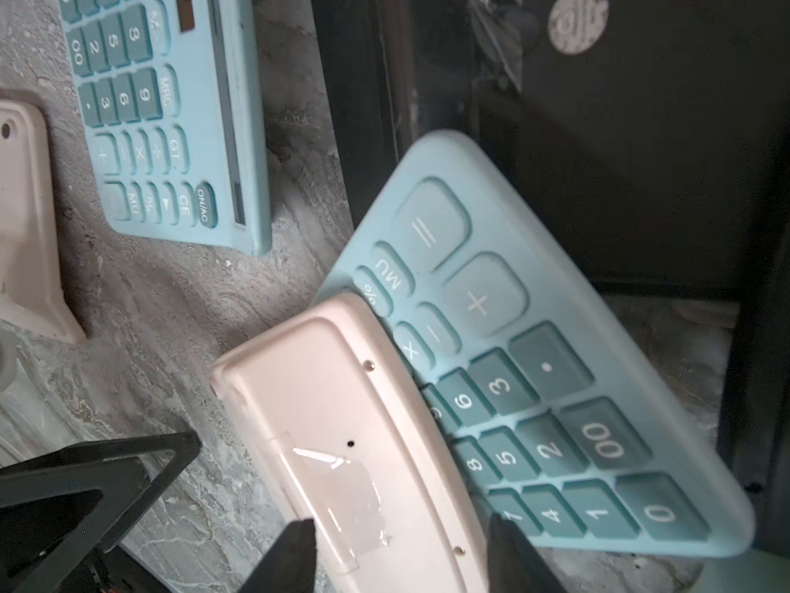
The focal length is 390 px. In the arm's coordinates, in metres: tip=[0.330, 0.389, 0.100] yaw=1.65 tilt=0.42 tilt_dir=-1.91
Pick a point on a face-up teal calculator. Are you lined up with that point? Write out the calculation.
Face-up teal calculator: at (581, 451)
Spot straight below the gripper: (443, 465)
Gap right in the image ≈ 0.037 m
Gap up in the image ≈ 0.014 m
Image right, in the arm's axes = (cos(yaw), sin(yaw)) = (cos(1.65), sin(1.65)) = (-0.079, 0.997)
Image up, in the arm's axes = (-sin(yaw), cos(yaw)) = (-0.997, -0.079)
Move = gap right · image right + gap up · image up = 0.037 · (-0.079, 0.997) + 0.014 · (-0.997, -0.079) = (-0.017, 0.036) m
Target = tip + move = (0.330, 0.389) + (-0.017, 0.036) = (0.313, 0.425) m
Distance to move = √((-0.017)² + 0.036²) = 0.040 m
Lined up (within 0.02 m)? 0.040 ≥ 0.02, so no
